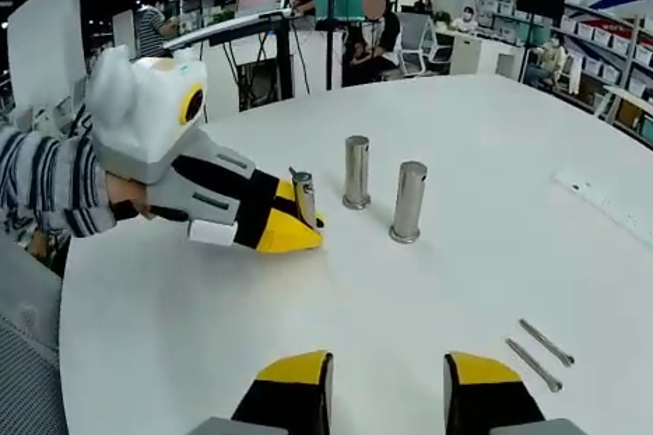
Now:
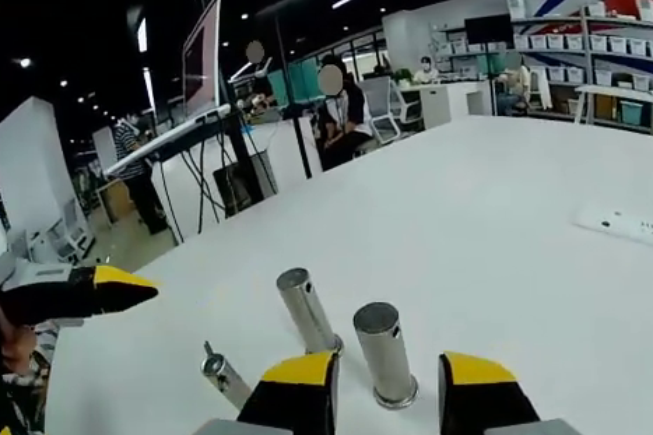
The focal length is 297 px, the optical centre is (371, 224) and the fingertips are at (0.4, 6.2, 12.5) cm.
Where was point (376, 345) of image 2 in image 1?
[409, 185]
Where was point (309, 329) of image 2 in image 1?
[354, 182]
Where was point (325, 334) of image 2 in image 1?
[363, 187]
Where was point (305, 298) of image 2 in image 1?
[361, 155]
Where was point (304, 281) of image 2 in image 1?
[364, 144]
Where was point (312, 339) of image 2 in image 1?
[352, 190]
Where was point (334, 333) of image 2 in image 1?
[364, 194]
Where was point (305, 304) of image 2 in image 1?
[360, 159]
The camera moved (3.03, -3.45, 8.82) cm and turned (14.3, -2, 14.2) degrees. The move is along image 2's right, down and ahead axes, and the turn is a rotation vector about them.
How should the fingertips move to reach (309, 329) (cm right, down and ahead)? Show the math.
In image 1: (354, 182)
Lens distortion: too large to triangulate
Depth by eye ≈ 16.5 cm
Right of the camera ≈ -3.6 cm
Down from the camera ≈ 6.2 cm
From the fingertips = (right, down, depth) − fingertips = (-3.6, 6.2, 16.5) − (0.4, 6.2, 12.5) = (-4.0, 0.0, 4.0) cm
Would closing now pinch that exact spot? no
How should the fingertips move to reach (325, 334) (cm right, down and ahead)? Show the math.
In image 1: (363, 187)
Lens distortion: too large to triangulate
Depth by eye ≈ 17.2 cm
Right of the camera ≈ -2.8 cm
Down from the camera ≈ 6.8 cm
From the fingertips = (right, down, depth) − fingertips = (-2.8, 6.8, 17.2) − (0.4, 6.2, 12.5) = (-3.2, 0.6, 4.7) cm
Would closing now pinch that exact spot? no
